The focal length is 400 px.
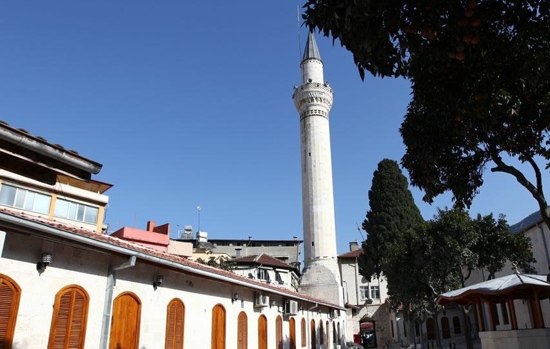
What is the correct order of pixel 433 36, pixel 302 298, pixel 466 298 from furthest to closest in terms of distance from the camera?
pixel 302 298
pixel 466 298
pixel 433 36

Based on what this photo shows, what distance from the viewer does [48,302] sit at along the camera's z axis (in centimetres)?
751

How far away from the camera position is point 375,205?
33.9 m

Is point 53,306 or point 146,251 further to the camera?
point 146,251

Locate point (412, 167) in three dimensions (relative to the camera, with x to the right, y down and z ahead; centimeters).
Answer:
(301, -16, 846)

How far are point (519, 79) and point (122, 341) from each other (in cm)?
917

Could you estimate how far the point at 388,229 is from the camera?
31948 mm

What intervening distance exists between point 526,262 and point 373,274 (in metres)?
15.8

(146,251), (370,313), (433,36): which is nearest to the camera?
(433,36)

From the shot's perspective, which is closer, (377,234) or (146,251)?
(146,251)

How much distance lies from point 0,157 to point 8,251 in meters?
2.59

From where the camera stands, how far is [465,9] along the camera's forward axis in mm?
4867

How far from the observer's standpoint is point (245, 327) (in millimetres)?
14352

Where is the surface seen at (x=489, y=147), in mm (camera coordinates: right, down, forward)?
(4382, -564, 7716)

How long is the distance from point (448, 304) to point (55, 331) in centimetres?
1151

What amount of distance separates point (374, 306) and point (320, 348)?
16.2 metres

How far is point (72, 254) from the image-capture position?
812 centimetres

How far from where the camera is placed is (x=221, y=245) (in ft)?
181

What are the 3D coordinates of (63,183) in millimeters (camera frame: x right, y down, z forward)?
(-11148, 553, 23185)

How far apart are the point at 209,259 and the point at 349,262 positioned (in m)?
15.1

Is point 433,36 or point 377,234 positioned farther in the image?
point 377,234

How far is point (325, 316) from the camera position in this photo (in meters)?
27.7

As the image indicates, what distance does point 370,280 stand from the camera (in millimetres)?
34382
